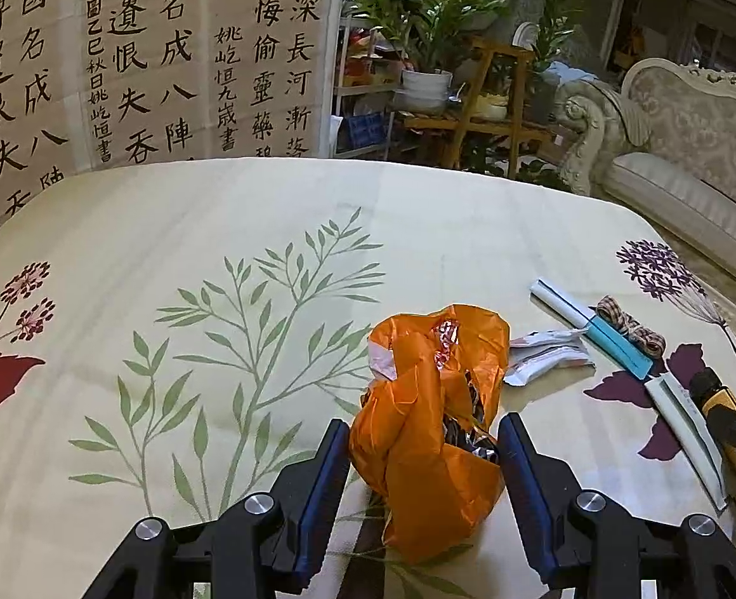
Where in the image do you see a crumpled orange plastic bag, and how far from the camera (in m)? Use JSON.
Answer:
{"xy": [431, 413], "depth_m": 0.098}

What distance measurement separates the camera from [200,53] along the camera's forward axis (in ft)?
2.179

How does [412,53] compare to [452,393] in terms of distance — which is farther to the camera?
[412,53]

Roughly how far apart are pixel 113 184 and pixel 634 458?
0.516 metres

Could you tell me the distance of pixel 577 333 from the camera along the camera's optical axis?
20.1cm

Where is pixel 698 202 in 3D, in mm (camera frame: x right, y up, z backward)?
(1233, 412, -1052)

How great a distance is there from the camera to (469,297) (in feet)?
0.766

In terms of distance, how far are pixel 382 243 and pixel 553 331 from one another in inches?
5.19

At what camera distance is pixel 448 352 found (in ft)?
0.410

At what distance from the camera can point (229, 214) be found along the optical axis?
0.298m

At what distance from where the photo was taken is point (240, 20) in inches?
26.42

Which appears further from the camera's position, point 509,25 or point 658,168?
point 509,25

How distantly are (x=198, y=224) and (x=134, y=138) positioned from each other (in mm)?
616

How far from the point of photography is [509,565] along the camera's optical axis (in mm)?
115

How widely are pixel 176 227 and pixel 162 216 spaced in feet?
0.096

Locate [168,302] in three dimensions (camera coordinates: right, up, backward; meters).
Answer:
(-0.122, 0.000, -0.216)

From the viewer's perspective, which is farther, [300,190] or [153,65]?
[153,65]

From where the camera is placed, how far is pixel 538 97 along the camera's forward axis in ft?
3.655
